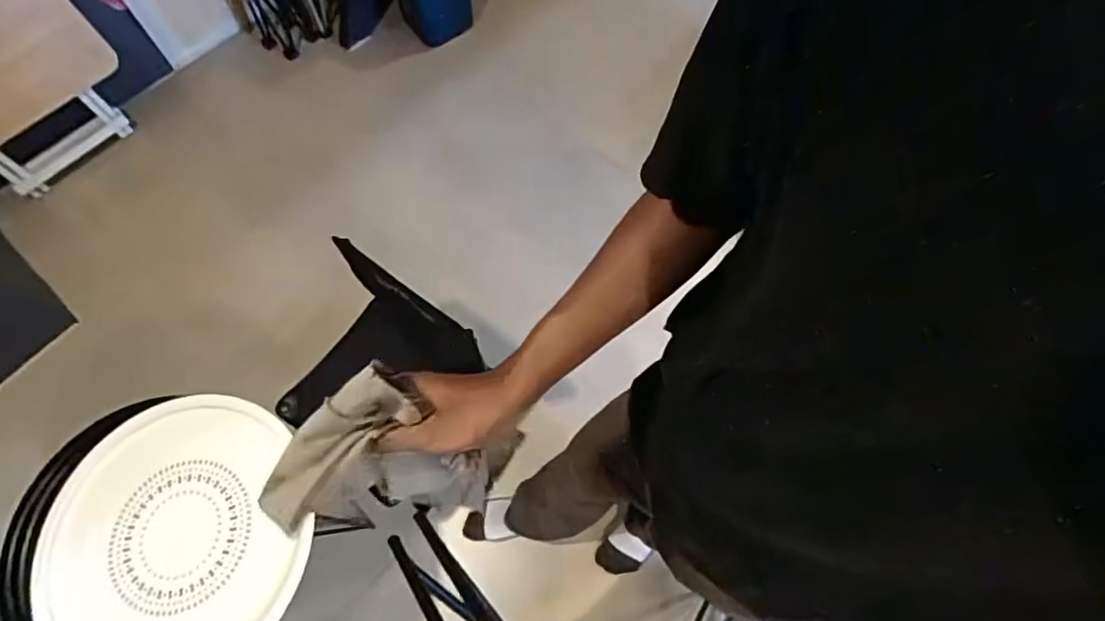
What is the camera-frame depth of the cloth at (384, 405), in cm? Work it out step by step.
Opposite edges: (306, 420), (482, 508)
Real size across the view ≈ 15.8 cm
Size in pixels = √((482 - 306)² + (508 - 420)²) = 197 px
Focal length ≈ 580 px
Depth = focal length · real size / size in pixels = 580 · 15.8 / 197 = 46.5 cm
